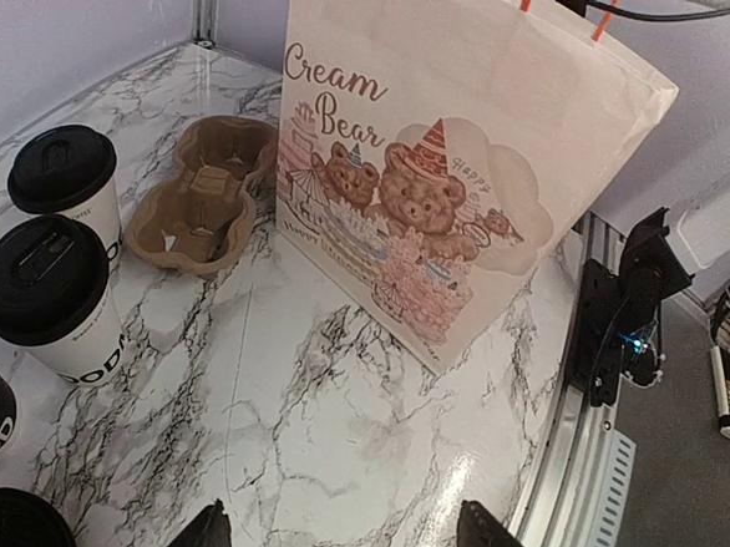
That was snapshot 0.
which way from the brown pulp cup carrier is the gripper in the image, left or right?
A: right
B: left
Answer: A
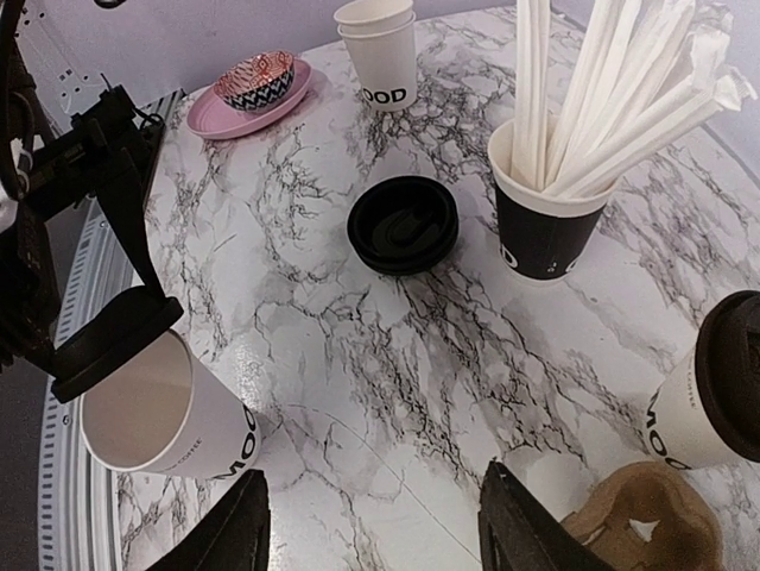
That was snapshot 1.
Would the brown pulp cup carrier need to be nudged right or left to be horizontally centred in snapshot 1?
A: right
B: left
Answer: B
